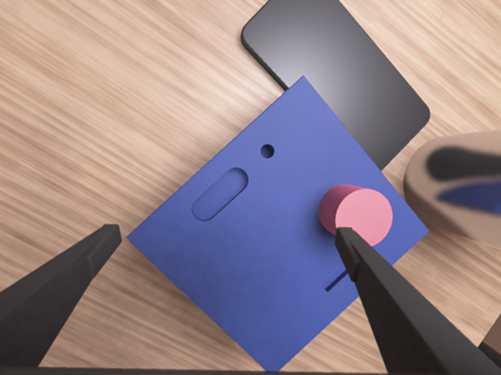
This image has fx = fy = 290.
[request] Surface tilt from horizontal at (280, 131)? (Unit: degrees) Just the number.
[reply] 0
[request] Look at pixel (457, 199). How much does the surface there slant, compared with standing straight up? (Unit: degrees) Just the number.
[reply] 1
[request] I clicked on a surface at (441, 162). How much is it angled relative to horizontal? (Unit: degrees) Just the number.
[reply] 88
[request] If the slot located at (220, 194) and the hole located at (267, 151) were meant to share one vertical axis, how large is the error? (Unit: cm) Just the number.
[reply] 3.9
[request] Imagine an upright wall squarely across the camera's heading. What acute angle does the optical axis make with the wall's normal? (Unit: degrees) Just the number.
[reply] 81
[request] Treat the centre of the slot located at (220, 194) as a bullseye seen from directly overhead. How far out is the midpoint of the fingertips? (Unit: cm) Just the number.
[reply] 0.7
